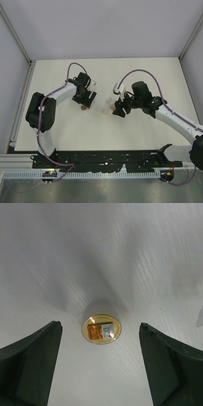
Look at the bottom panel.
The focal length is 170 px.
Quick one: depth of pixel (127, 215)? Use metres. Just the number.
0.120
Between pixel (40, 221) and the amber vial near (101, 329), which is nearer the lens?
pixel (40, 221)
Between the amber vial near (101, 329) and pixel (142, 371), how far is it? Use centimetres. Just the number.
10.2
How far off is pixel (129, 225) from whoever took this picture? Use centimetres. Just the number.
12.3
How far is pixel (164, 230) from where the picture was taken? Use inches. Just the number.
4.9
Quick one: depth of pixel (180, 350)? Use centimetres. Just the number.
8.2
